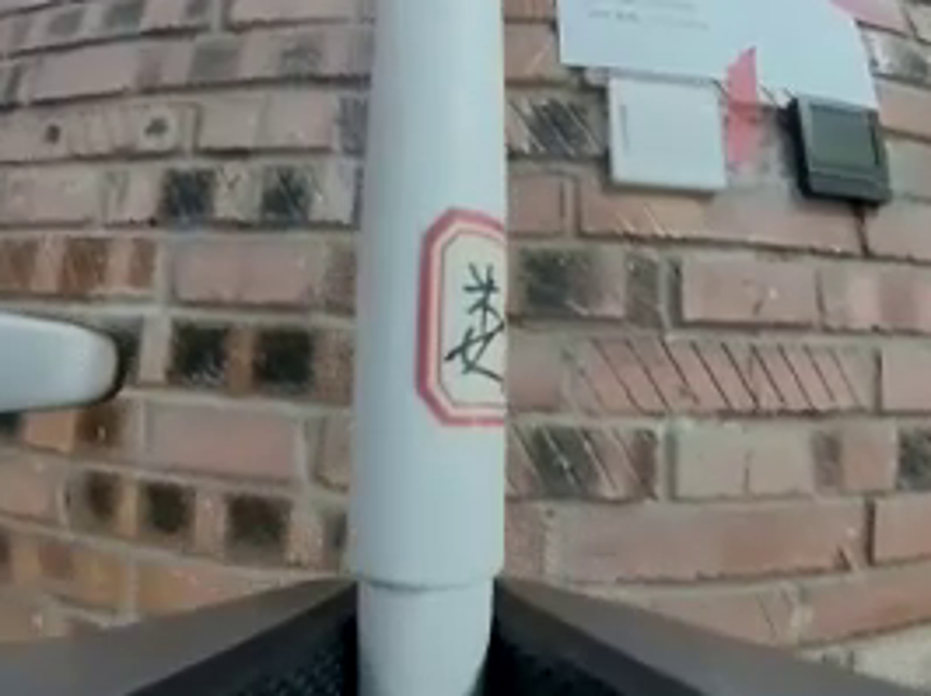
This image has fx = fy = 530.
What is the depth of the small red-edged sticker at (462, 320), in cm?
9.0
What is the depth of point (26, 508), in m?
0.353
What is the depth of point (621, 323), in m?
0.353
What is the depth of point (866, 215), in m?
0.353
